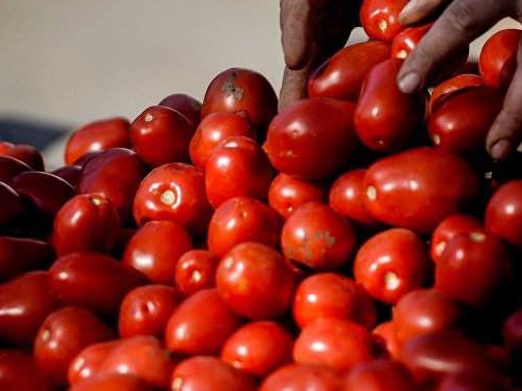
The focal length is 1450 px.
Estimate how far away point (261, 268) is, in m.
0.801
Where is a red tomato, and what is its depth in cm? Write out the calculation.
Position in the image: (419, 188)
Edge pixels: (365, 194), (479, 180)
Size in the image = sqrt((479 - 365)**2 + (194 - 180)**2) = 115 px
True size ~ 6.5 cm
Distance from the camera = focal length * true size / size in the image = 1450 * 6.5 / 115 = 82.0 cm
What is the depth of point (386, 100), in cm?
82.4
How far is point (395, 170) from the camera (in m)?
0.815
